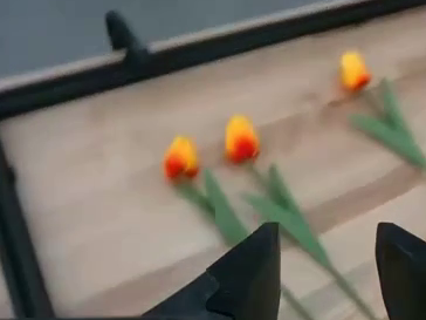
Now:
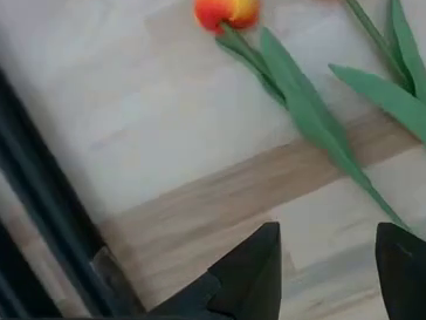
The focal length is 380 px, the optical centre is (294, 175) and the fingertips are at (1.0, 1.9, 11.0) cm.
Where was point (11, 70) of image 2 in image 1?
[26, 201]
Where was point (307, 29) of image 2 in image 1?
[226, 181]
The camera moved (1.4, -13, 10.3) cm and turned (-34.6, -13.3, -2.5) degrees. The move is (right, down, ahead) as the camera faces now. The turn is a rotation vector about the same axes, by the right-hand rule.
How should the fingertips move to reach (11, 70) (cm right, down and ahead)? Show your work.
Same point in image 1: (26, 201)
Lens distortion: small
Corrected for the turn = (26, 201) rotated by (34.6, 13.3, 2.5) degrees = (117, -49)
Disparity in y = -49 - 70 = -119 px
Pixels from centre = -49 - 175 = -224 px
Depth = (focal length * move down - pixels from centre * move ahead) / disparity = (380 * (-13) - (-224) * 10.3) / (-119) = (-4940 - (-2307.2)) / (-119) = -2632.8 / (-119) = 22.1 cm
Right of the camera: about -16.7 cm
Down from the camera: about -6.2 cm
Offset = (right, down, depth) - fingertips = (-16.7, -6.2, 22.1) - (1.0, 1.9, 11.0) = (-17.7, -8.1, 11.1) cm
Is that point where the fingertips would close? no
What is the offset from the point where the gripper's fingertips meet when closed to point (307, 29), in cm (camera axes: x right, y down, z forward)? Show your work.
Same point in image 1: (226, 181)
Lens distortion: small
Corrected for the turn = (226, 181) rotated by (34.6, 13.3, 2.5) degrees = (319, -79)
Disparity in y = -79 - 29 = -108 px
Pixels from centre = -79 - 175 = -254 px
Depth = (focal length * move down - pixels from centre * move ahead) / disparity = (380 * (-13) - (-254) * 10.3) / (-108) = (-4940 - (-2616.2)) / (-108) = -2323.8 / (-108) = 21.5 cm
Right of the camera = (x - centre x) * depth / focal length = (307 - 294) * 21.5 / 380 = 0.7 cm
Down from the camera = (y - centre y) * depth / focal length = (29 - 175) * 21.5 / 380 = -8.3 cm
Offset = (right, down, depth) - fingertips = (0.7, -8.3, 21.5) - (1.0, 1.9, 11.0) = (-0.3, -10.2, 10.5) cm
Is that point where the fingertips would close? no
